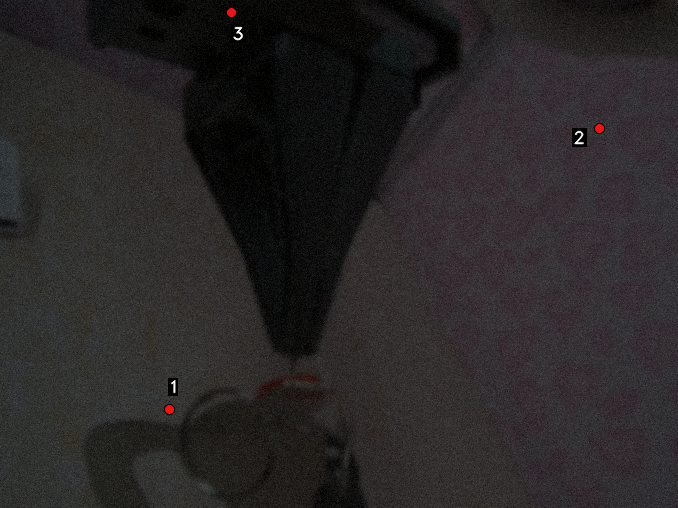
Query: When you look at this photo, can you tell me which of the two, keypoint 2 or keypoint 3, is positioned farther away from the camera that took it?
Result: keypoint 2
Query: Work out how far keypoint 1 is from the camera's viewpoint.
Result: 11.9 inches
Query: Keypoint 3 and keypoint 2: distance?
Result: 26.7 inches
